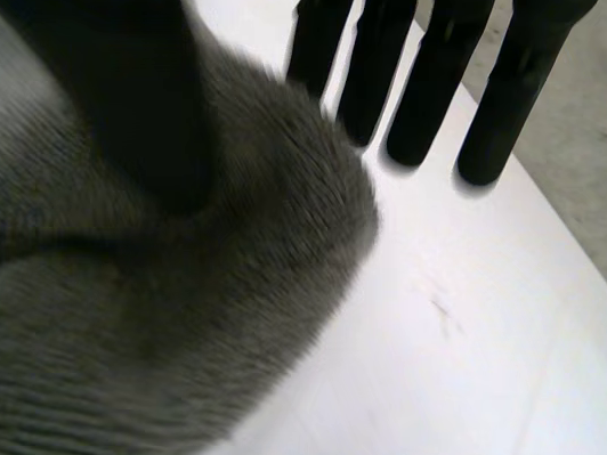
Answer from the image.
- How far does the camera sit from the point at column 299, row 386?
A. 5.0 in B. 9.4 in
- B
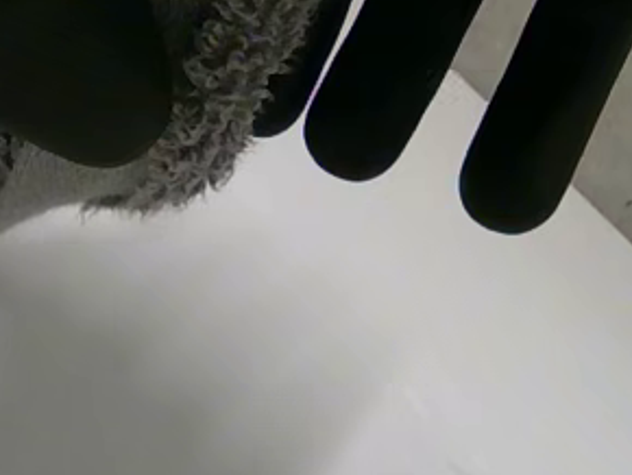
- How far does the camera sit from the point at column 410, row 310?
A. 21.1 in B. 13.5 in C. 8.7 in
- B
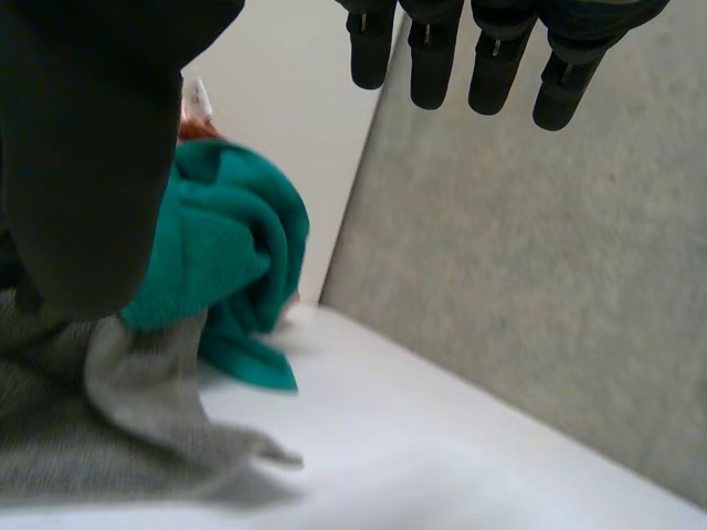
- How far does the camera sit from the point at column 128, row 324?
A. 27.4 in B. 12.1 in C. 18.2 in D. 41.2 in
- B
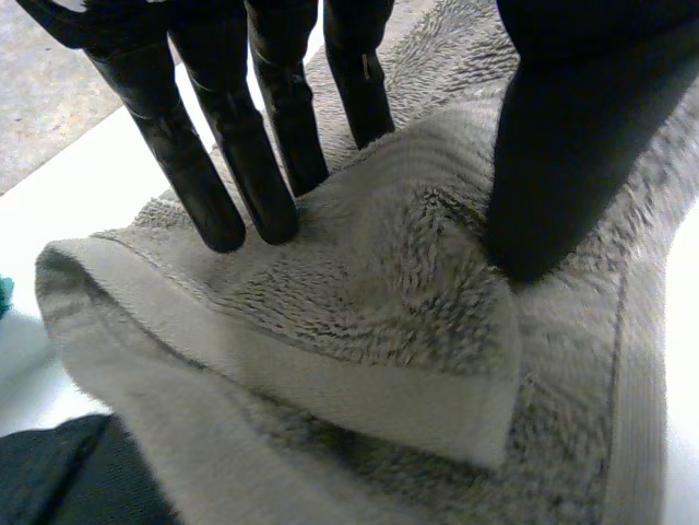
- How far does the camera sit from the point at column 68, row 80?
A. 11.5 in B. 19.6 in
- B
